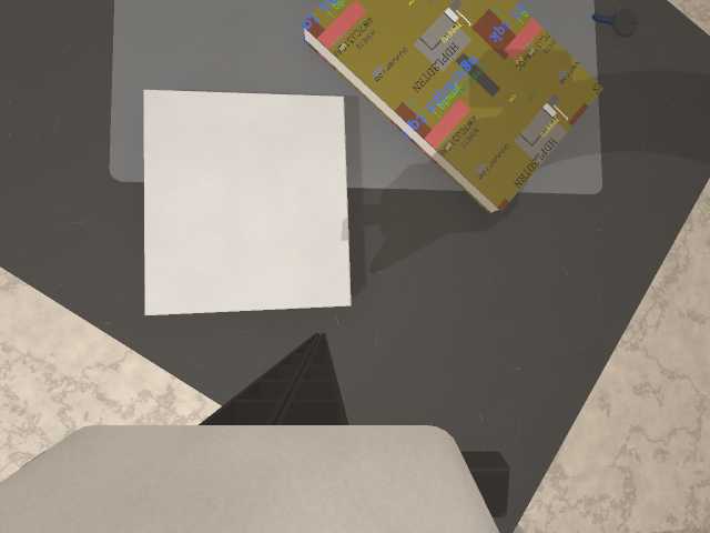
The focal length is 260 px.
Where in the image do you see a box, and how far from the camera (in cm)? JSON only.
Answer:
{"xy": [244, 202], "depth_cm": 20.7}

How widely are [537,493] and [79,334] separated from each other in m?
1.690

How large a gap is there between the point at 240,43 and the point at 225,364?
288 mm

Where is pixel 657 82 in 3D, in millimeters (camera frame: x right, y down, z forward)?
(326, -198, 280)

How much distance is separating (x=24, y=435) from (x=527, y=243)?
1429 mm

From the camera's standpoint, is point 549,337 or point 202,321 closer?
point 202,321

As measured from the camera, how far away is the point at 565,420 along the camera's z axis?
0.254 meters

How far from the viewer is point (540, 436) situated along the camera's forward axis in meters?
0.251

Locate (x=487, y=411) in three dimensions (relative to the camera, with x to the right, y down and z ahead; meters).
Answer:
(0.126, 0.138, 0.247)

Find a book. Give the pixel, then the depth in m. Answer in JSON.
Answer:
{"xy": [459, 82], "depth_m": 0.239}

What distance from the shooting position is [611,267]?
26.6cm

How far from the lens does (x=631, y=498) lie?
100.3 centimetres

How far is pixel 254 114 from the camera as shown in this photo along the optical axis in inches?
8.30

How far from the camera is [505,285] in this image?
253mm

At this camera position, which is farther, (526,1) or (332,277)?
(526,1)

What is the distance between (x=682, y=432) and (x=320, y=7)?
1799 millimetres

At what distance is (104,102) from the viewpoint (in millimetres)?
224

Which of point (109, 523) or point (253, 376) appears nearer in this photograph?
point (109, 523)

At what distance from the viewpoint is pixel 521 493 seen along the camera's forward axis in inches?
9.72
